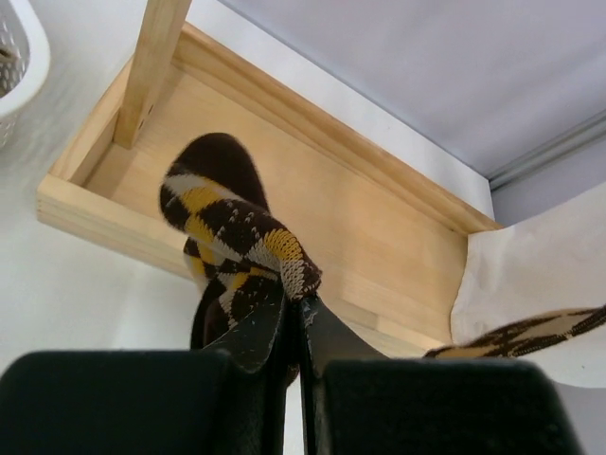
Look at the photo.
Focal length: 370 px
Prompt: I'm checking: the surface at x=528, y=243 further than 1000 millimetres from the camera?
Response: No.

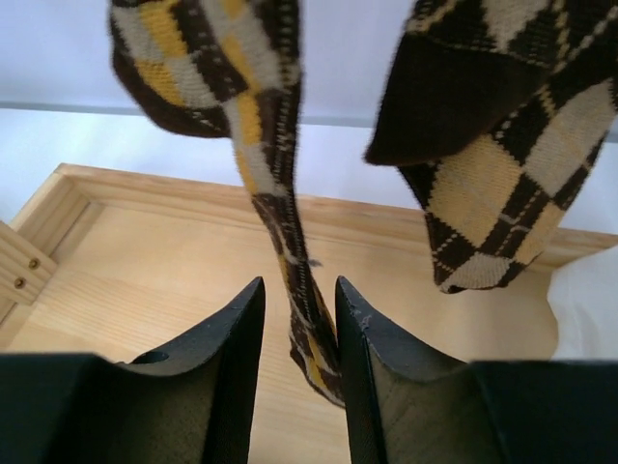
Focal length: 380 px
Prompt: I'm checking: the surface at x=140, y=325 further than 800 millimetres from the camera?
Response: No.

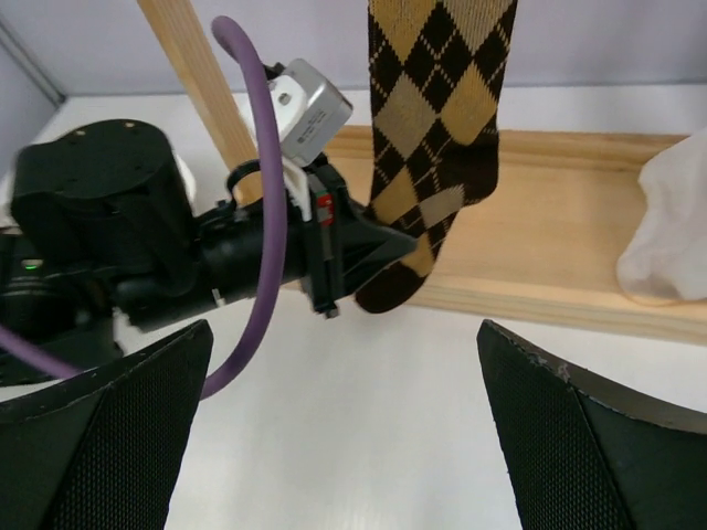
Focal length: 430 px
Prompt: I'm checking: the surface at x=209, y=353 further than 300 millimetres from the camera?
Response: No.

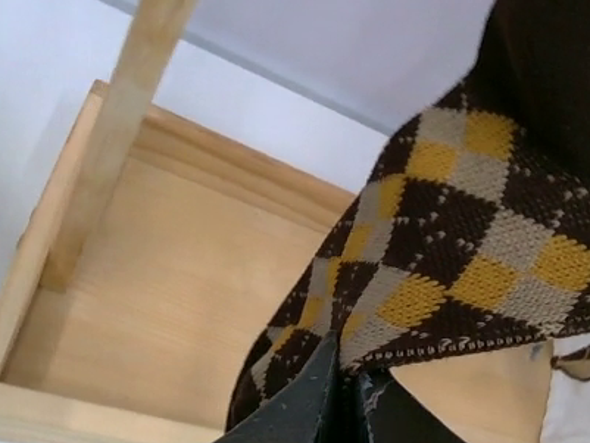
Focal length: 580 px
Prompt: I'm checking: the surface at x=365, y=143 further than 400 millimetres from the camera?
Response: Yes.

